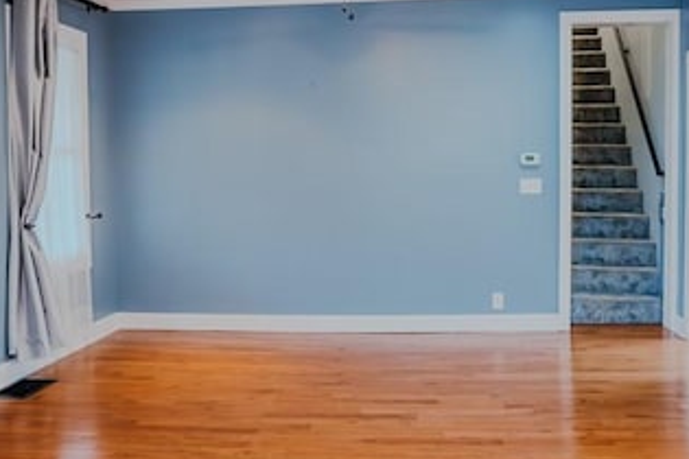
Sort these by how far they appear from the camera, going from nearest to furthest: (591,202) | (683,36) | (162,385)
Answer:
(162,385) < (683,36) < (591,202)

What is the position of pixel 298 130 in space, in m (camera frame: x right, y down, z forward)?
(-0.38, -0.82, 6.04)

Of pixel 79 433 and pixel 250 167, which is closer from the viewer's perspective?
pixel 79 433

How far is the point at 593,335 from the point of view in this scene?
578cm

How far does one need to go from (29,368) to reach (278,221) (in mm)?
2157

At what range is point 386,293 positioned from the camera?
605cm

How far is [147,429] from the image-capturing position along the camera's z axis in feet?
13.0

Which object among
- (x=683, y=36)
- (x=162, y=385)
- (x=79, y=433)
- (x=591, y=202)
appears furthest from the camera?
(x=591, y=202)

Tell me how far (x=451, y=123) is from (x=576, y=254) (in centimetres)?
177

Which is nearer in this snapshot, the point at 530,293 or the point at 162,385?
the point at 162,385

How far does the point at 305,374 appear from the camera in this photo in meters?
4.94

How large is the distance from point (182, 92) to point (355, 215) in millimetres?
1778

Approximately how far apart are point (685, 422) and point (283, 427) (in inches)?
84.3

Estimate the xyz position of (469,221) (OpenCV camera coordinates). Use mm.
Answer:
(1009, -65, 5909)

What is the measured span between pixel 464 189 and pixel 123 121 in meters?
2.92

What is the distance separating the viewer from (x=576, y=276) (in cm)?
641

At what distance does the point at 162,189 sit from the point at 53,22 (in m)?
1.71

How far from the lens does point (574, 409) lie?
413cm

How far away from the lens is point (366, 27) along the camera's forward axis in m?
5.90

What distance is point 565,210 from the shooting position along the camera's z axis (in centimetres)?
579

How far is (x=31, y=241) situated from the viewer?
4813 millimetres

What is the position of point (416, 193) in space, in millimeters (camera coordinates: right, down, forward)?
(591, -297, 5955)
